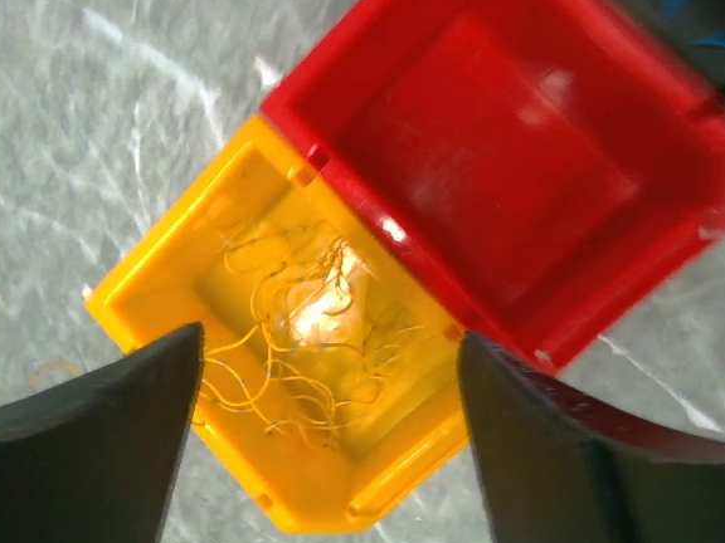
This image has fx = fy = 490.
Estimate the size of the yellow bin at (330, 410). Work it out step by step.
Real size: about 17.6 cm
Opposite edges: (169, 211), (419, 481)
Apparent size = sqrt((419 - 169)^2 + (481 - 211)^2) = 368 px
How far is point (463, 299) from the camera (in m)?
0.194
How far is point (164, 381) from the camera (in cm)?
12.0
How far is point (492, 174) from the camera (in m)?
0.262
